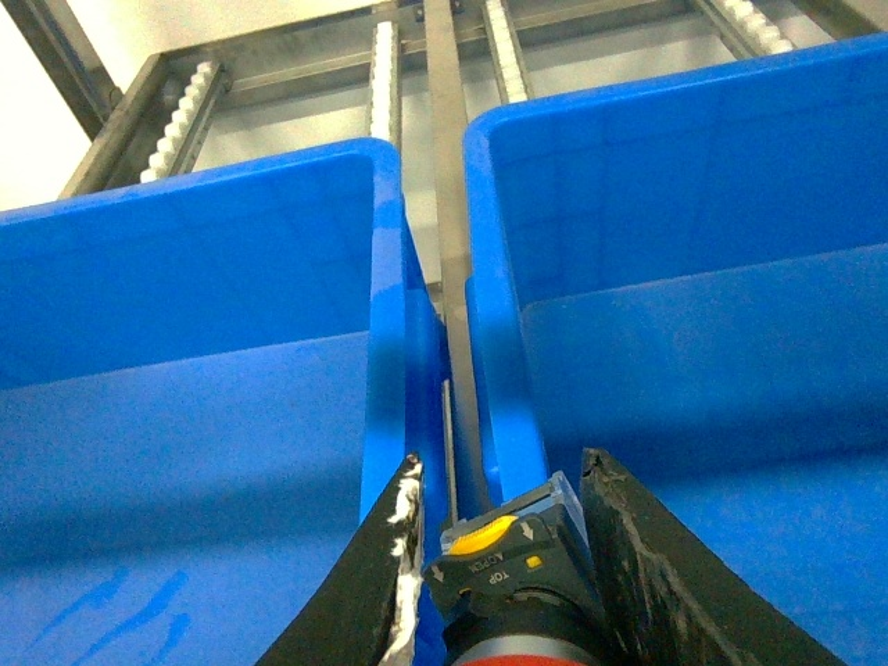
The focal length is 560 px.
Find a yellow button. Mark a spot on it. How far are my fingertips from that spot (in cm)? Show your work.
Where the fingertips would meet: pixel (507, 474), depth ~ 10.0 cm
Yellow button: pixel (491, 533), depth ~ 8.9 cm
Ahead = object depth - fingertip depth = 8.9 - 10.0 = -1.1 cm
Right of the fingertips ~ -0.4 cm
Down from the fingertips ~ 0.7 cm
Straight-line distance = sqrt(ahead**2 + right**2 + down**2) = sqrt((-1.1)**2 + (-0.4)**2 + 0.7**2) = 1.4 cm
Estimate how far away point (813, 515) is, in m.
0.312
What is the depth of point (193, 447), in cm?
40.8
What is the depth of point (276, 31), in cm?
84.6
